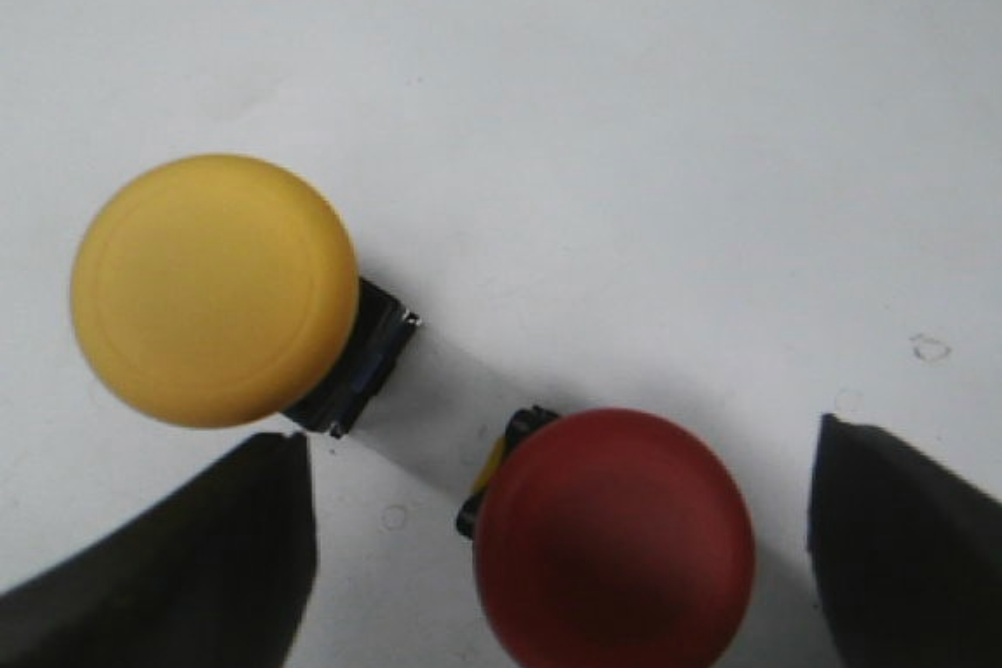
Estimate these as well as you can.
(1) Not the length, the width: how wide is the yellow-capped button? Use inches. Tell me briefly.
Solution: Looks like 1.5 in.
(2) What is the depth value of the yellow-capped button? Use inches. Answer in a sentence.
Solution: The depth is 4.7 in.
